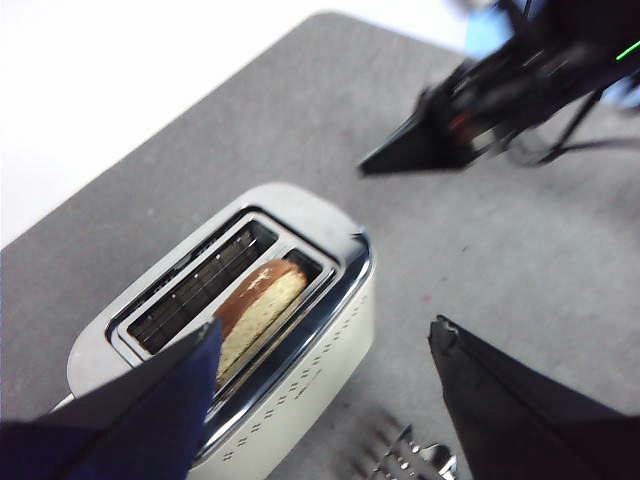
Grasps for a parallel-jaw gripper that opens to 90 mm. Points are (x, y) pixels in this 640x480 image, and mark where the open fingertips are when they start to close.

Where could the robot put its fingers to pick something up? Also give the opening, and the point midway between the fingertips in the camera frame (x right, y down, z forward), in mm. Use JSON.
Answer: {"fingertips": [[247, 270], [272, 347]], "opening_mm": 73, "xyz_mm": [-53, 51, 350]}

